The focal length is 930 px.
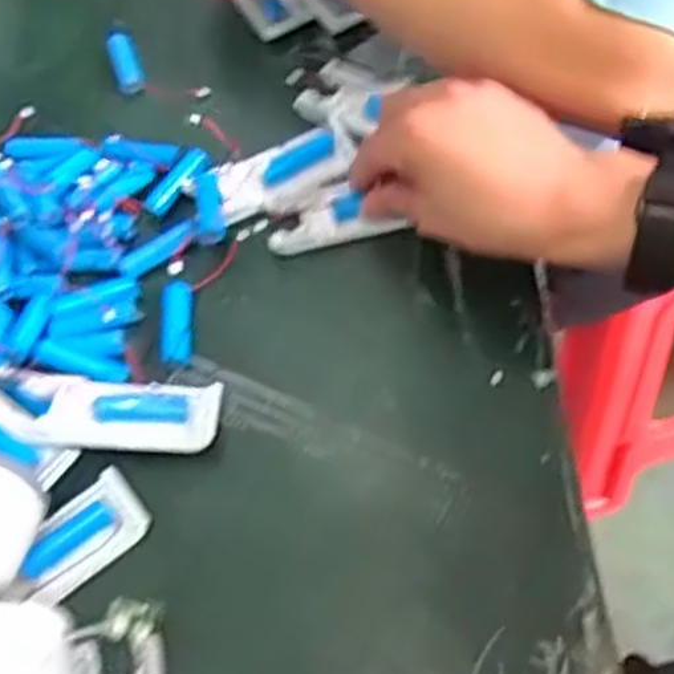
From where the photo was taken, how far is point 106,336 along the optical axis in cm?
51.6

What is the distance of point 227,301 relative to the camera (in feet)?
1.74

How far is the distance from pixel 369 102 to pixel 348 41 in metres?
0.09

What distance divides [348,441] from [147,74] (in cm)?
31.4

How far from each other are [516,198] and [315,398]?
149 millimetres

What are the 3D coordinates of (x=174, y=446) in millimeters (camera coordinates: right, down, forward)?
(-84, 57, 477)

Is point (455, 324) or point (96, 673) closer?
point (96, 673)

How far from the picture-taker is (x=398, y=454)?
0.47 meters

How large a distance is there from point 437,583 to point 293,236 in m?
0.22

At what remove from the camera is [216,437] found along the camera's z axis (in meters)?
0.48

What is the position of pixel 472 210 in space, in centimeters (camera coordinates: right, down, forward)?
(6.5, -6.1, 44.6)

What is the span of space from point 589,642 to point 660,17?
0.988ft

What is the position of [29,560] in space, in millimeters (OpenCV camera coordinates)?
(-152, 111, 455)

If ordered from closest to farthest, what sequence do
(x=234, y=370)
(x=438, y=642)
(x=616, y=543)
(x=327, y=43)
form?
(x=438, y=642) → (x=234, y=370) → (x=327, y=43) → (x=616, y=543)

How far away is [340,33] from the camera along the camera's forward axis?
0.65m

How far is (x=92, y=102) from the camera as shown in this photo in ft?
2.11

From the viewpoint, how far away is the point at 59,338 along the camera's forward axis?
0.51 m

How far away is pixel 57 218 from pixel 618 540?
964 mm

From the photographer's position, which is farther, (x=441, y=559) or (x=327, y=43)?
(x=327, y=43)

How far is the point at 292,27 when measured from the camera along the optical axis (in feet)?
2.14

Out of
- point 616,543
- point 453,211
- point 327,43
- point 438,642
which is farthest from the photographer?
point 616,543

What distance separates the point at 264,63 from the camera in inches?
25.39
